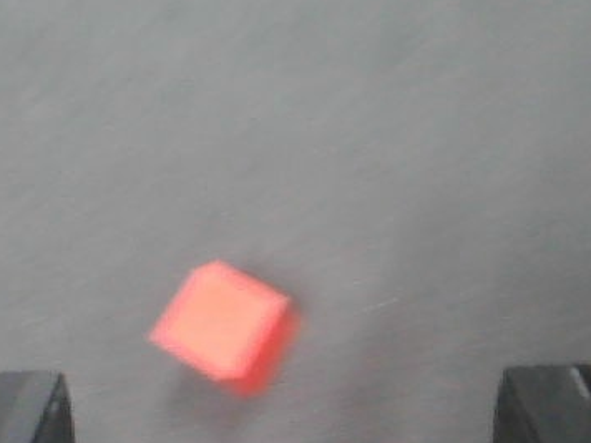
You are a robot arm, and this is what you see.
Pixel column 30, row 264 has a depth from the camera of 36.7 cm.
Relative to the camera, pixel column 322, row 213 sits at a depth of 35.4 cm.
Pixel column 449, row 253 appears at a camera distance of 33.7 cm.
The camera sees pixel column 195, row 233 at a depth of 36.0 cm.
